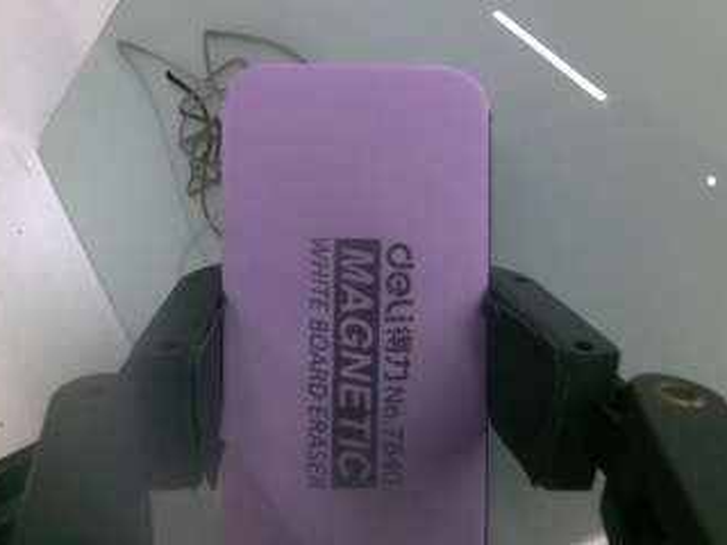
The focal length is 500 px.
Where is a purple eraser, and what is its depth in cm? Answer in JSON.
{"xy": [355, 466], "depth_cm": 7.7}
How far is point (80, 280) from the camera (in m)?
0.18
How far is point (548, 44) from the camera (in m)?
0.10
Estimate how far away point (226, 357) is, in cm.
7.9
